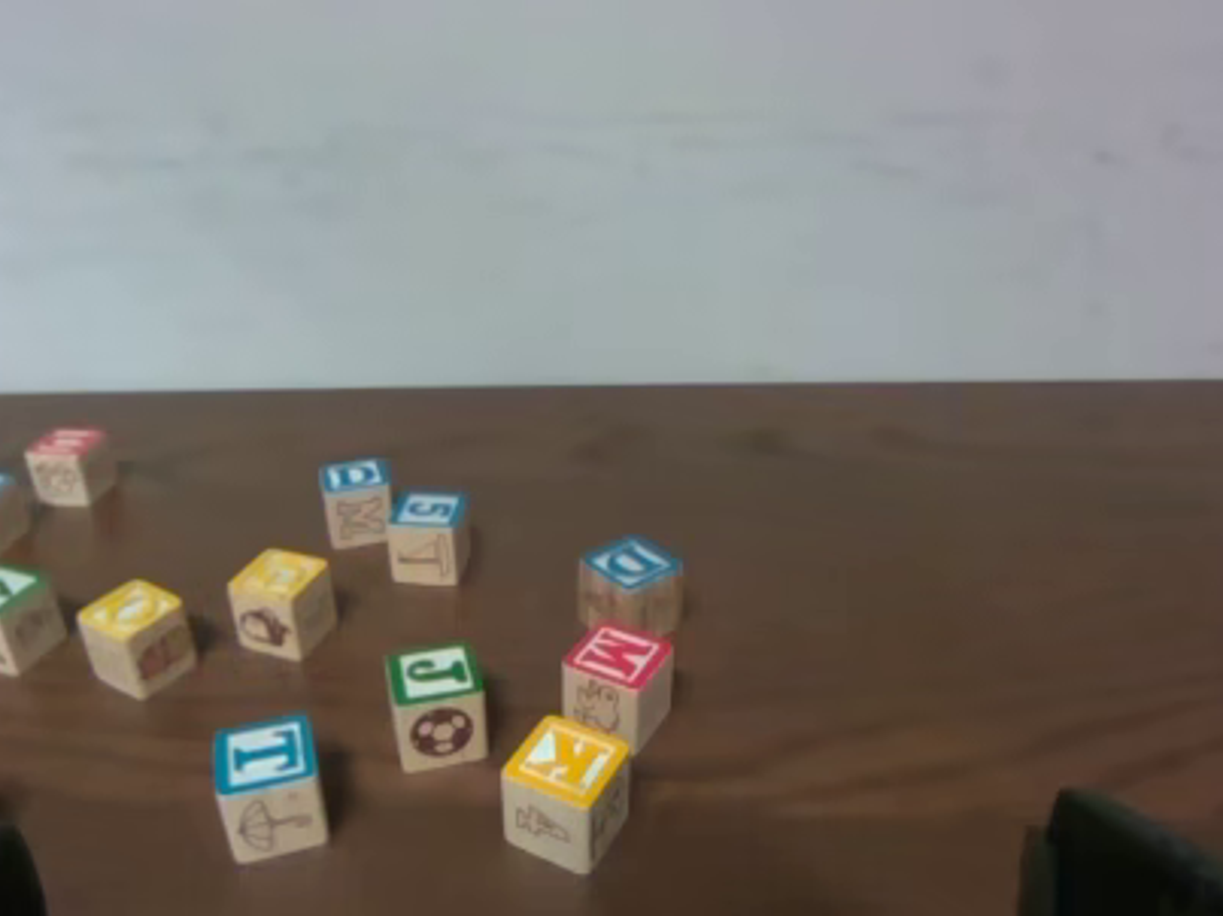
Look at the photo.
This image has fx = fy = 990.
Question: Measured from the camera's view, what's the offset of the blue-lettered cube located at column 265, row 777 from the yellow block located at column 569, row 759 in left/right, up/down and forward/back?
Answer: Left by 9.2cm, down by 0.5cm, back by 0.1cm

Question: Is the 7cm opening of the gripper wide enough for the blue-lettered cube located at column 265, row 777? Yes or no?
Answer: Yes

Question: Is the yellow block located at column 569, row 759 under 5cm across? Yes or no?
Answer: Yes

